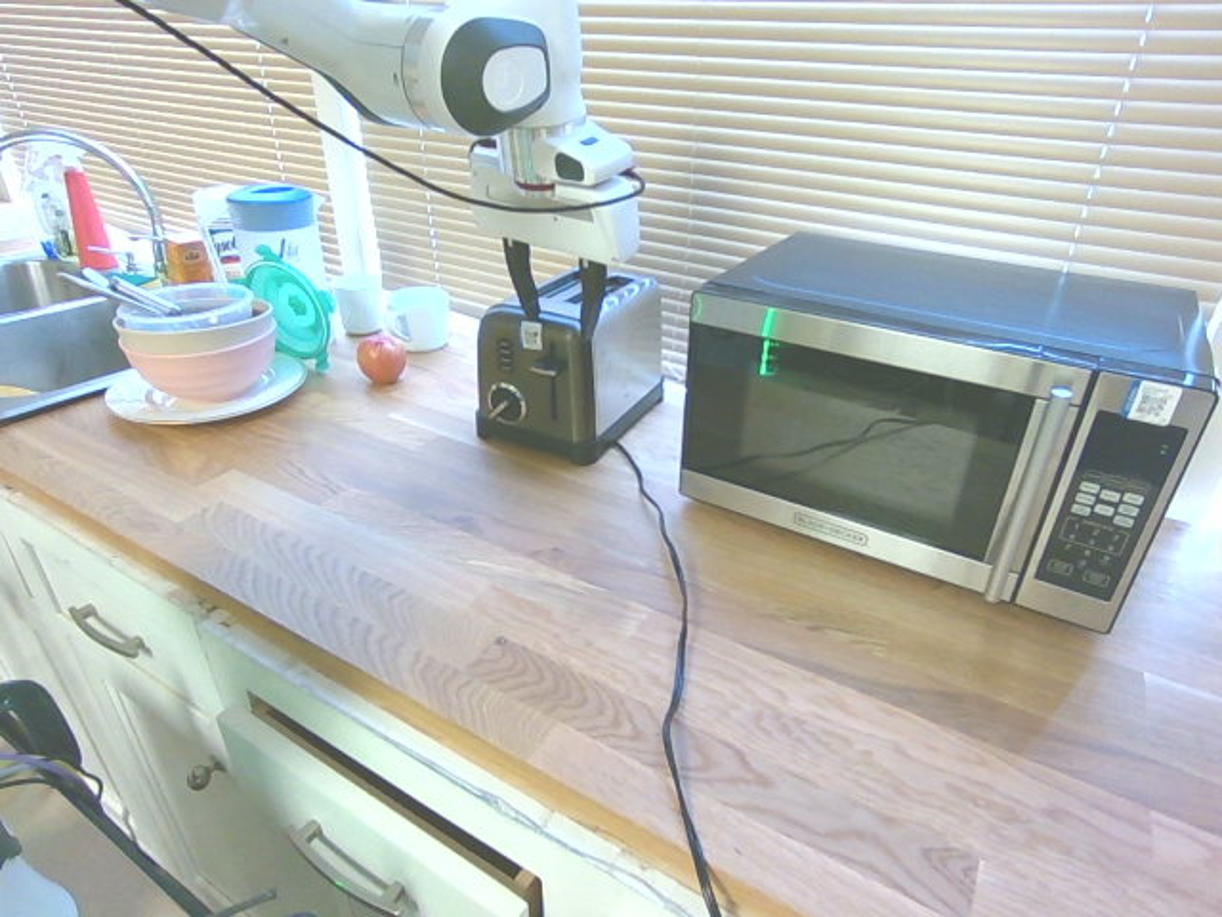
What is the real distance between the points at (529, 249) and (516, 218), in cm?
4.6
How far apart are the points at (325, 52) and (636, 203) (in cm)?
28.3
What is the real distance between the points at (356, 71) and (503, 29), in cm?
13.6
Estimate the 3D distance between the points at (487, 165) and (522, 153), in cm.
8.3
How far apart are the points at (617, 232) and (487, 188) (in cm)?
16.8
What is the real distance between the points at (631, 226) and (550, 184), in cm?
8.6
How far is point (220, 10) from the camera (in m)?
0.443
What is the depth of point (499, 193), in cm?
76.8
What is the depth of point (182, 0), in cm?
42.6
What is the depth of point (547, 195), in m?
0.731
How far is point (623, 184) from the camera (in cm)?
69.0
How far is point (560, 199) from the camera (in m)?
0.723
